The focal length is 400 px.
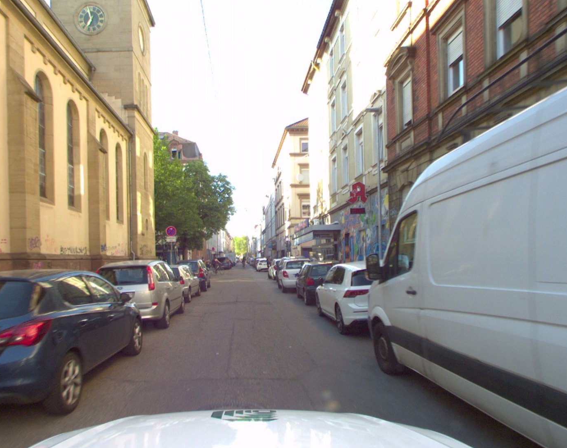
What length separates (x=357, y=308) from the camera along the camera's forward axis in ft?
25.4

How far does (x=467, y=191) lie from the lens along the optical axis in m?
3.53

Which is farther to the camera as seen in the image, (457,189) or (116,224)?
(116,224)

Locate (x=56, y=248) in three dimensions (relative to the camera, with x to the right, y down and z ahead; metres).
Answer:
(-8.19, 0.84, 13.43)

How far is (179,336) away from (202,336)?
516 millimetres

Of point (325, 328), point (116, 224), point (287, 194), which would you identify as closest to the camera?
point (325, 328)

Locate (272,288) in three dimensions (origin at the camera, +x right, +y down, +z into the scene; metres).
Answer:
(-0.61, 3.16, 19.43)

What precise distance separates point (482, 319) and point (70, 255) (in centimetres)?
1491

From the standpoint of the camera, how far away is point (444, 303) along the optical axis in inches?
147

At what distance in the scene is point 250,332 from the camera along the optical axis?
784cm

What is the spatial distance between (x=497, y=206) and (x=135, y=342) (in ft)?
17.3

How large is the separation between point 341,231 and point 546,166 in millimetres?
21083

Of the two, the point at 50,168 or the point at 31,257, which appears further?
the point at 50,168

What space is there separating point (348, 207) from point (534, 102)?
1920cm

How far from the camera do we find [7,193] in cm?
1065

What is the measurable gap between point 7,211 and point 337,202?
1759cm

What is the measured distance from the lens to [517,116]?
3.03 meters

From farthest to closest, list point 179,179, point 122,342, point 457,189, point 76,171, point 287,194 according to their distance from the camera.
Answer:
point 287,194 → point 179,179 → point 76,171 → point 122,342 → point 457,189

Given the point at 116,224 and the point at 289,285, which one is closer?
the point at 289,285

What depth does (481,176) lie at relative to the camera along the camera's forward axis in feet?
10.9

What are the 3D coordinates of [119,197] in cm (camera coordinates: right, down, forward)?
(-934, -144, 2181)

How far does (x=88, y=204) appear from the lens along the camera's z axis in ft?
54.6

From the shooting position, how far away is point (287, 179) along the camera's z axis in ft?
163
